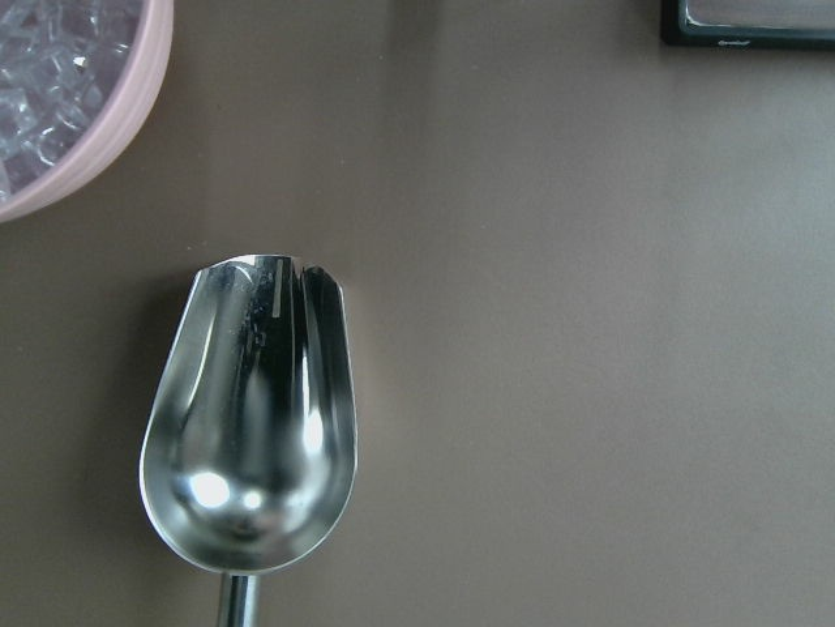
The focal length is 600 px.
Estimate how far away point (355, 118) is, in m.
0.312
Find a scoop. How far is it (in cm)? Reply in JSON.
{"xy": [248, 464], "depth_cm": 29.2}
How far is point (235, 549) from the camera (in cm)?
28.5
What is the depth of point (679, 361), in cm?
33.3
